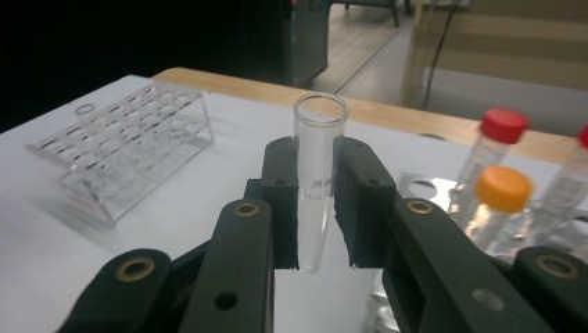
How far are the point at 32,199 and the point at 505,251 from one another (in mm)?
429

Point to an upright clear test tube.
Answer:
(318, 172)

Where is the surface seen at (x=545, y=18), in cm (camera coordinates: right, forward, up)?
(90.9, 108.2, 53.3)

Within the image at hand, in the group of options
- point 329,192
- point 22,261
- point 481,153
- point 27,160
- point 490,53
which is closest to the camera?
point 329,192

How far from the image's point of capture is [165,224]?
0.288 m

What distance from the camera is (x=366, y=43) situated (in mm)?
2696

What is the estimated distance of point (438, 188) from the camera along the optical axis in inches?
8.11

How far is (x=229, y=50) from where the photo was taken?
1379 millimetres

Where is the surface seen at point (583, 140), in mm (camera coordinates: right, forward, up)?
(146, 151, 13)

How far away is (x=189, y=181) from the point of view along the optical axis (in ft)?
1.098

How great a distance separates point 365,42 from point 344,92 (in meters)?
1.034

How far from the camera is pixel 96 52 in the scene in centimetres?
89.1

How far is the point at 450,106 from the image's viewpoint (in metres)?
1.783

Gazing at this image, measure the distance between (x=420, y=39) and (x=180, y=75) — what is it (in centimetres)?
112.5

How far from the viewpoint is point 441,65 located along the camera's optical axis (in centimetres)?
133.4

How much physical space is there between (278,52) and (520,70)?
105.3 cm

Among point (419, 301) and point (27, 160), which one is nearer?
point (419, 301)

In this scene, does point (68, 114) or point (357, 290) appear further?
point (68, 114)
